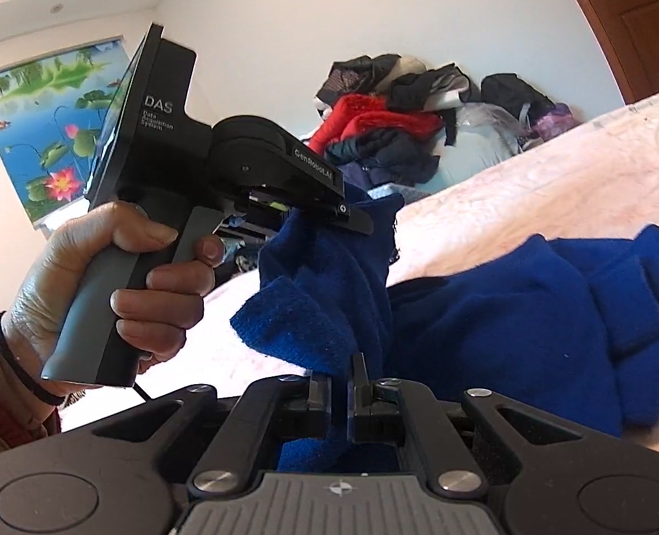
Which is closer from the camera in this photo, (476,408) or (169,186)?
(476,408)

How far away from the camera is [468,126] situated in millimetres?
1816

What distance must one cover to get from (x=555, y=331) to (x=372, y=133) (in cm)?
174.2

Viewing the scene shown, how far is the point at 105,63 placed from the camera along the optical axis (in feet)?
8.212

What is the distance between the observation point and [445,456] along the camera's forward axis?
2.47 inches

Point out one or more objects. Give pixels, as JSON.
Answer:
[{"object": "blue garment", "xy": [538, 313]}]

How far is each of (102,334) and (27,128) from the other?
2748 millimetres

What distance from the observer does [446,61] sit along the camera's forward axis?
2.132m

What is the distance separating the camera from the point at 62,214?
2.130m

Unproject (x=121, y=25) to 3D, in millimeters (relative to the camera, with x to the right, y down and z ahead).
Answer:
(-1723, -1968, 2657)

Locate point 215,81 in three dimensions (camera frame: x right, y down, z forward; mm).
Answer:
(-926, -1496, 3010)

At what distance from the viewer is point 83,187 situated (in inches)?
89.06

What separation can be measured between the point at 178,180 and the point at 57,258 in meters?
0.074

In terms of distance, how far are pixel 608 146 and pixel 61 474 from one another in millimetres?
599

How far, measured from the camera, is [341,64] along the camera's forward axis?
6.616 feet

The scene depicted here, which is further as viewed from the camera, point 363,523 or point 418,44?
point 418,44

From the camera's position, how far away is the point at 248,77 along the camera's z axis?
2.844 metres

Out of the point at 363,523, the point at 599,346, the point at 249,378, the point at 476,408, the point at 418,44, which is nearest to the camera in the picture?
the point at 363,523
